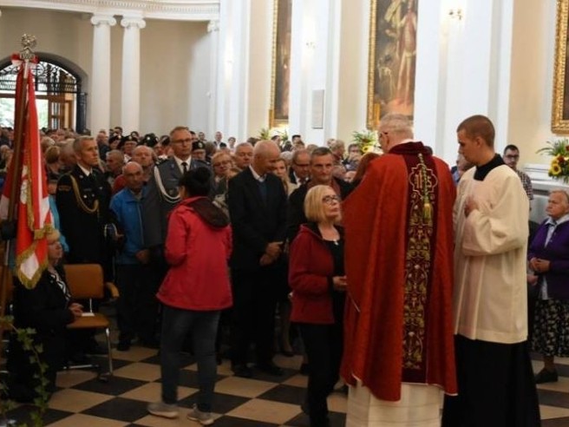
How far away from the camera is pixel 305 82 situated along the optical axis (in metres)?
21.3

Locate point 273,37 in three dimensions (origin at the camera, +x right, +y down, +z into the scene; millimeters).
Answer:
(-299, -4856, 24797)

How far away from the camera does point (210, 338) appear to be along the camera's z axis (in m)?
5.97

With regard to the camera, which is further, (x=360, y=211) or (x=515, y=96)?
(x=515, y=96)

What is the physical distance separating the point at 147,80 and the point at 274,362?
83.3 ft

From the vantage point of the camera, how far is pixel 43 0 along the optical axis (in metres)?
27.7

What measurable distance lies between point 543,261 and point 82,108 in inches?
1030

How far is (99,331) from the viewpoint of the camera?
896cm

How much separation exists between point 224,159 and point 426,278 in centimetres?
452

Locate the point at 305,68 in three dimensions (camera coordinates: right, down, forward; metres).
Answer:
(0.50, -3.42, 21.24)

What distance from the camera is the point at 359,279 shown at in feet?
15.4

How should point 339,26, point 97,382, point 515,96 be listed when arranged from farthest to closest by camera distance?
point 339,26
point 515,96
point 97,382

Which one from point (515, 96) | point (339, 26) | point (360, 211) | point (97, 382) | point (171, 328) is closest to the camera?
point (360, 211)

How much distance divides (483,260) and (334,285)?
1.11m

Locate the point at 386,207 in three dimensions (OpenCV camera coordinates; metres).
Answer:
(0.53, -0.03, 4.66)

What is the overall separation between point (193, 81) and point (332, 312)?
89.6 ft

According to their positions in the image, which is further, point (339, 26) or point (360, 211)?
point (339, 26)

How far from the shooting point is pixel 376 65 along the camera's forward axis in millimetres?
18333

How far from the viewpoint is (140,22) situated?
28687 millimetres

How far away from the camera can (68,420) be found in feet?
20.0

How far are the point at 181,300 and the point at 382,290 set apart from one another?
168 centimetres

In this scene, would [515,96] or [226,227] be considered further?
[515,96]

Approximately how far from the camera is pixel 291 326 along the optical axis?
27.3 ft
